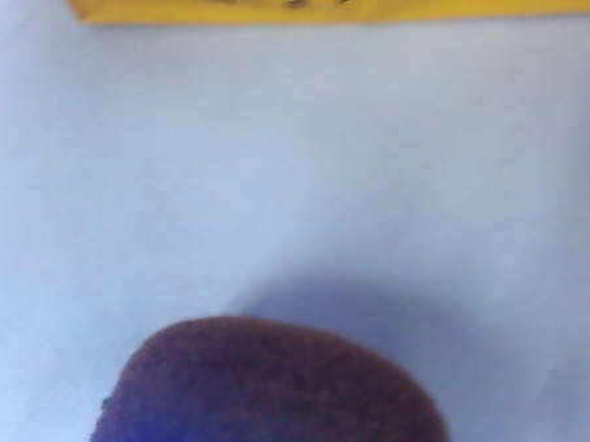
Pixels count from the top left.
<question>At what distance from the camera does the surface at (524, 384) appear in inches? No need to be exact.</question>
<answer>6 inches</answer>
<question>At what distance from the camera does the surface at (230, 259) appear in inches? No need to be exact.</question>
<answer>6 inches</answer>
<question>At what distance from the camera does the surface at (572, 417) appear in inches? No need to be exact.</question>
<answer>6 inches</answer>
